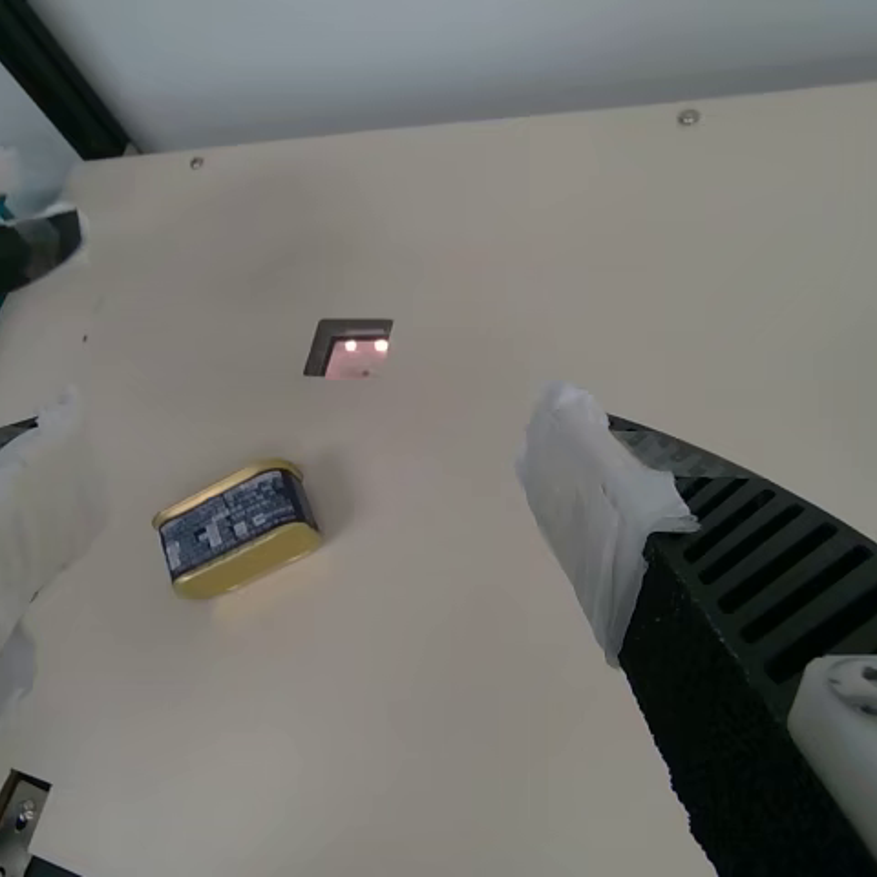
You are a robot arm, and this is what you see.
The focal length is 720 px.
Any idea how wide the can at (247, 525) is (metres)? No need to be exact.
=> 0.06 metres
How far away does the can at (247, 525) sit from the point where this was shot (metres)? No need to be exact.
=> 0.44 metres
